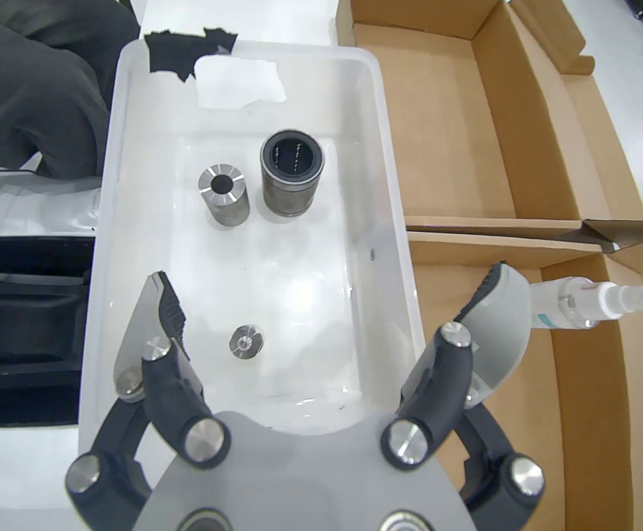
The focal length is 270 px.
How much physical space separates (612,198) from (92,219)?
2.824ft

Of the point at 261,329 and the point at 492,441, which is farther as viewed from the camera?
the point at 261,329

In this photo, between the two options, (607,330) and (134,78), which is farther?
(607,330)

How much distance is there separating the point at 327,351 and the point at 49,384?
590 mm

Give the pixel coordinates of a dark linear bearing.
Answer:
[293,172]

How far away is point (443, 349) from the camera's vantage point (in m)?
0.081

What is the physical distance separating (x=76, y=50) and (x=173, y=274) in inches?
19.86

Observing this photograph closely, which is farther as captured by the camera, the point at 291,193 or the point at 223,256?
the point at 223,256

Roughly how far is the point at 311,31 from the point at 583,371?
1.670 ft

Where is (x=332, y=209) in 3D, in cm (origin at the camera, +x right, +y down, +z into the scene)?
(1.0, -6.0, 28.7)

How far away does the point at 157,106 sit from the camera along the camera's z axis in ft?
0.782

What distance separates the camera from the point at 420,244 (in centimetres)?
22.6

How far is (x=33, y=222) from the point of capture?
1.478 ft

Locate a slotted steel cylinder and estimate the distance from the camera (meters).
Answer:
(224, 193), 0.234 meters

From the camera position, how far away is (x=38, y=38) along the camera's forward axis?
37.4 cm

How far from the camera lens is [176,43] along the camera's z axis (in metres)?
0.188

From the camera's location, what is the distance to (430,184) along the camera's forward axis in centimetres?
31.0

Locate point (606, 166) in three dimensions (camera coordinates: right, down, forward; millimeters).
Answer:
(444, -152, 381)

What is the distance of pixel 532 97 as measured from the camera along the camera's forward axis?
0.949 ft
